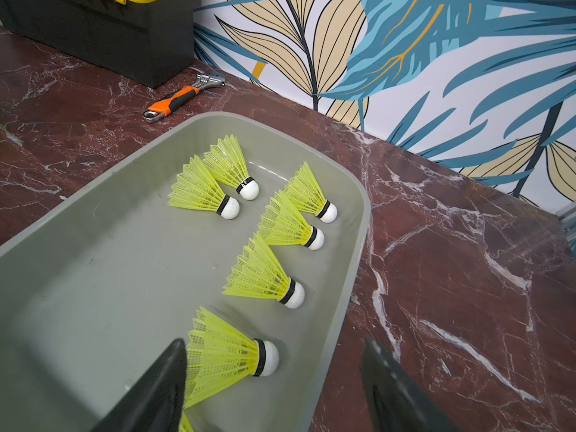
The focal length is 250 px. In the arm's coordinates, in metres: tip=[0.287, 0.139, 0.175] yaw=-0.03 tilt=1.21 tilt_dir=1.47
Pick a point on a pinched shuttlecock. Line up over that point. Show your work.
Pinched shuttlecock: pixel (225, 357)
Going straight down, the gripper lands at: (237, 406)
Offset right in the image ≈ -0.015 m
Offset up in the image ≈ 0.025 m
Image right, in the arm's axes = (cos(yaw), sin(yaw)) = (cos(-0.03), sin(-0.03)) = (1.000, -0.030)
Image up, in the arm's axes = (-sin(yaw), cos(yaw)) = (0.030, 1.000)
Move = offset right * image right + offset up * image up = -0.015 * (1.000, -0.030) + 0.025 * (0.030, 1.000) = (-0.014, 0.025) m
New position = tip + move = (0.287, 0.139) + (-0.014, 0.025) = (0.273, 0.164) m
Length of the move = sqrt((-0.014)^2 + 0.025^2) = 0.029 m
Lined up before moving (within 0.02 m)? 0.029 >= 0.02, so no
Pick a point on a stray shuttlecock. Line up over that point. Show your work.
Stray shuttlecock: pixel (285, 228)
Going straight down, the gripper lands at: (237, 406)
Offset right in the image ≈ 0.034 m
Offset up in the image ≈ 0.145 m
Image right, in the arm's axes = (cos(yaw), sin(yaw)) = (cos(-0.03), sin(-0.03)) = (1.000, -0.030)
Image up, in the arm's axes = (-sin(yaw), cos(yaw)) = (0.030, 1.000)
Move = offset right * image right + offset up * image up = 0.034 * (1.000, -0.030) + 0.145 * (0.030, 1.000) = (0.038, 0.144) m
New position = tip + move = (0.287, 0.139) + (0.038, 0.144) = (0.325, 0.283) m
Length of the move = sqrt(0.038^2 + 0.144^2) = 0.149 m
Lined up before moving (within 0.02 m)? 0.149 >= 0.02, so no
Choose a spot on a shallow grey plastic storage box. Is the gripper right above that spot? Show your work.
Shallow grey plastic storage box: pixel (54, 323)
Going straight down, the gripper lands at: (237, 406)
Offset right in the image ≈ -0.165 m
Offset up in the image ≈ 0.050 m
Image right, in the arm's axes = (cos(yaw), sin(yaw)) = (cos(-0.03), sin(-0.03)) = (1.000, -0.030)
Image up, in the arm's axes = (-sin(yaw), cos(yaw)) = (0.030, 1.000)
Move = offset right * image right + offset up * image up = -0.165 * (1.000, -0.030) + 0.050 * (0.030, 1.000) = (-0.164, 0.055) m
New position = tip + move = (0.287, 0.139) + (-0.164, 0.055) = (0.123, 0.194) m
Length of the move = sqrt((-0.164)^2 + 0.055^2) = 0.173 m
Lined up (within 0.02 m)? 0.173 >= 0.02, so no
